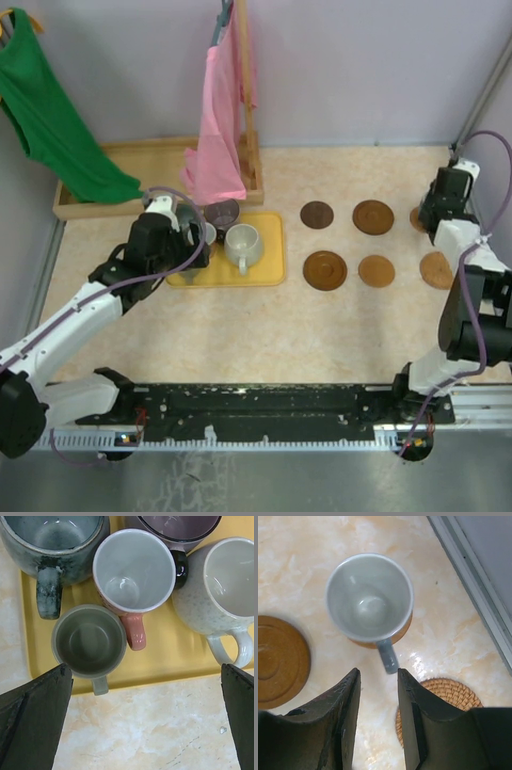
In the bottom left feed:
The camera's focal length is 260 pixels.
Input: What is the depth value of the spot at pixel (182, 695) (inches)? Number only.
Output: 11.7
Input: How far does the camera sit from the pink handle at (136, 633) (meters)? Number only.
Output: 0.222
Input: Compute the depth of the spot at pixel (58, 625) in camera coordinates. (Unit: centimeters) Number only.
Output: 22.6
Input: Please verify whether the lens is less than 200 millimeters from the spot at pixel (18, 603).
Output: no
